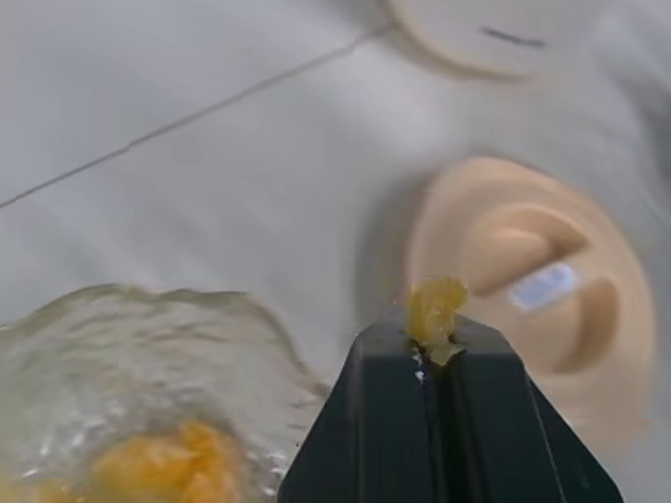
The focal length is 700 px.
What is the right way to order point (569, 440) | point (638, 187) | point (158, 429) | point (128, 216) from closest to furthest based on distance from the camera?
point (569, 440)
point (158, 429)
point (128, 216)
point (638, 187)

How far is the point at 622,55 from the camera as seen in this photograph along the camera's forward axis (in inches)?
16.78

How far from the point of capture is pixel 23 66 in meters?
0.297

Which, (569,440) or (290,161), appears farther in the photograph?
(290,161)

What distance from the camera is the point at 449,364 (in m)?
0.076

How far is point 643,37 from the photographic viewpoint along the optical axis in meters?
0.440

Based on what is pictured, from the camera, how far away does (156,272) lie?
27.5 centimetres

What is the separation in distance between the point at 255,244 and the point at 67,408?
104 mm

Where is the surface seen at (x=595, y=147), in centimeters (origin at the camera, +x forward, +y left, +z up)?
(38.6, -14.6, 5.9)

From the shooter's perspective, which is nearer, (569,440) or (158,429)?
(569,440)

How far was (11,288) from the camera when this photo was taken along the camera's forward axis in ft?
0.838

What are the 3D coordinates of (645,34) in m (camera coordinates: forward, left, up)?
(0.442, -0.199, 0.140)

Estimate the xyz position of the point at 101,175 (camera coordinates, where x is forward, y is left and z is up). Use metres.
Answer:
(0.286, 0.095, 0.031)

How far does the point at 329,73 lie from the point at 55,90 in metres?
0.127

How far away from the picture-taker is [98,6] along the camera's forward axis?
32.2 cm

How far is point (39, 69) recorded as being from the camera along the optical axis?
0.299 meters

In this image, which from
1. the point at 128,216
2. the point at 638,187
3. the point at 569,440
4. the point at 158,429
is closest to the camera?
the point at 569,440

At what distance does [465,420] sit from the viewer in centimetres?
6.7

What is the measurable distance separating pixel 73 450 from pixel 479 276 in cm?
17.3

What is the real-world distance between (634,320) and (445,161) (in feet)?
0.389

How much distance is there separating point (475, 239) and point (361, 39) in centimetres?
12.9

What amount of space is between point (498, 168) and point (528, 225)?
31 millimetres
